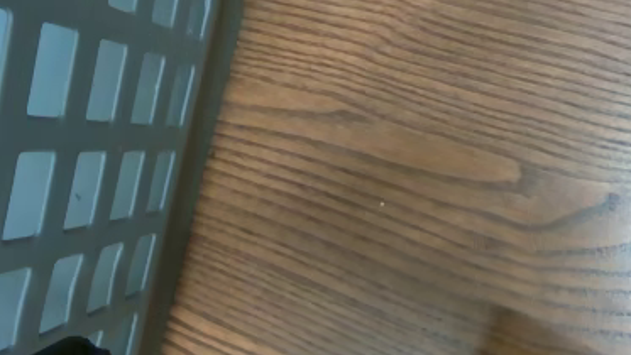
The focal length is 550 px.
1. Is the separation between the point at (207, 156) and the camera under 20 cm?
no
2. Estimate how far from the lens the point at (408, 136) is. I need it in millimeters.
244 mm
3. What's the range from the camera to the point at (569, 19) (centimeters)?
21.7 cm
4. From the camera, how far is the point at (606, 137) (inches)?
8.3 in
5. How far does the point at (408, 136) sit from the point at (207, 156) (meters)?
0.104 m
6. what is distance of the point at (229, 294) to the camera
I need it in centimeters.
28.0 cm
